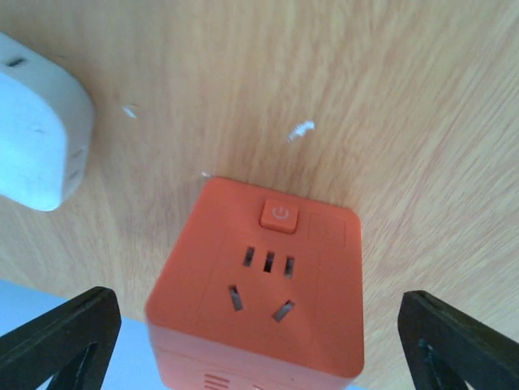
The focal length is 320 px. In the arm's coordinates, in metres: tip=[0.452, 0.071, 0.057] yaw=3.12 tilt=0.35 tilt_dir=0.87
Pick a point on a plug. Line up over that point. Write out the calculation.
Plug: pixel (255, 304)
Spot straight below the gripper: (258, 305)
Gap right in the image ≈ 0.000 m
Gap up in the image ≈ 0.007 m
Image right, in the arm's axes = (cos(yaw), sin(yaw)) = (cos(3.12), sin(3.12)) = (-1.000, 0.022)
Image up, in the arm's axes = (-sin(yaw), cos(yaw)) = (-0.022, -1.000)
Move = gap right × image right + gap up × image up = 0.000 × (-1.000, 0.022) + 0.007 × (-0.022, -1.000) = (0.000, -0.007) m
New position = tip + move = (0.452, 0.071) + (0.000, -0.007) = (0.452, 0.064) m
Length of the move = √(0.000² + (-0.007)²) = 0.007 m
Lined up before the move (within 0.02 m)? 0.007 < 0.02, so yes
